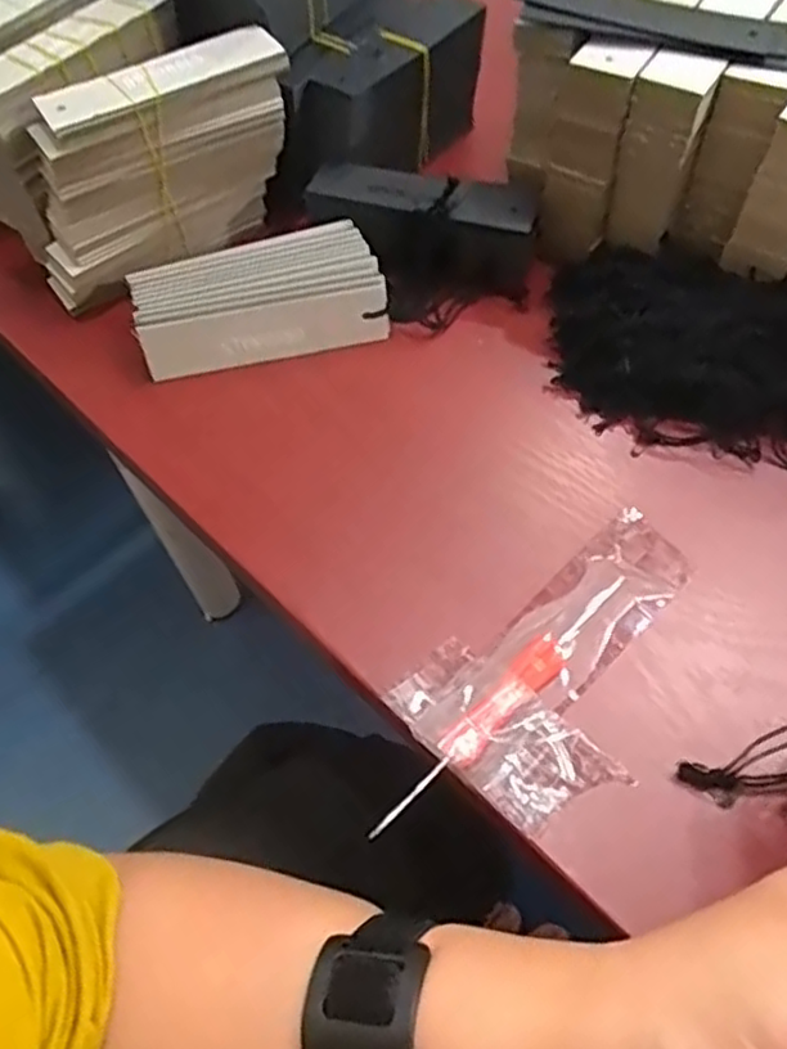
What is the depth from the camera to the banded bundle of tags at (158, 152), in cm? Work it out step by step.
Edges: (263, 29), (67, 310)
Physical size parallel to the image plane ≈ 18.4 cm
Size in the image = sqrt((263 - 67)^2 + (310 - 29)^2) = 343 px
Focal length ≈ 790 px
Distance = focal length * physical size / size in the image = 790 * 18.4 / 343 = 42.4 cm
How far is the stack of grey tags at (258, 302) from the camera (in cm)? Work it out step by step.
Edges: (133, 324), (384, 276)
Physical size parallel to the image plane ≈ 13.5 cm
Size in the image = sqrt((384 - 133)^2 + (324 - 276)^2) = 256 px
Distance = focal length * physical size / size in the image = 790 * 13.5 / 256 = 41.7 cm
